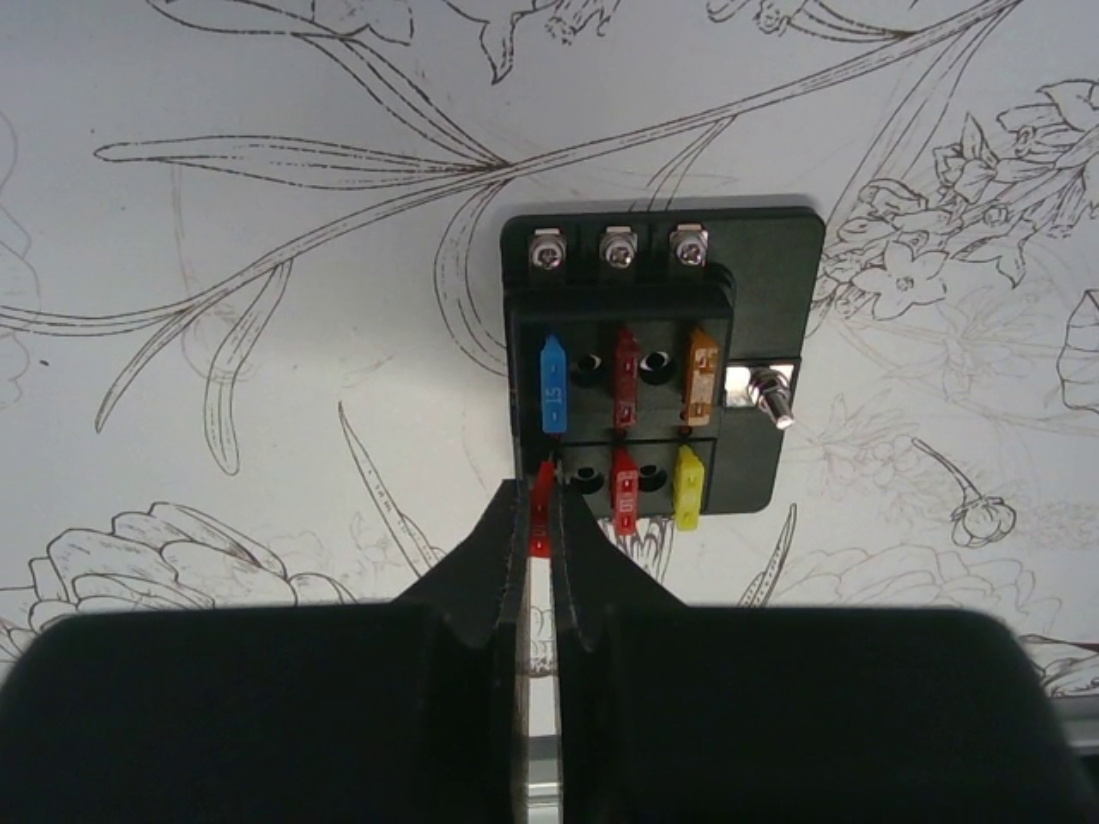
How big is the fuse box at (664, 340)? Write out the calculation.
Actual span ≈ 7.4 cm
Edges: (661, 211), (669, 515)
Apparent span = sqrt((669 - 661)^2 + (515 - 211)^2) = 304 px
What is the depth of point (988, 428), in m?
0.18
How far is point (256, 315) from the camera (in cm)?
15.6
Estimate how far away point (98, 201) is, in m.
0.14
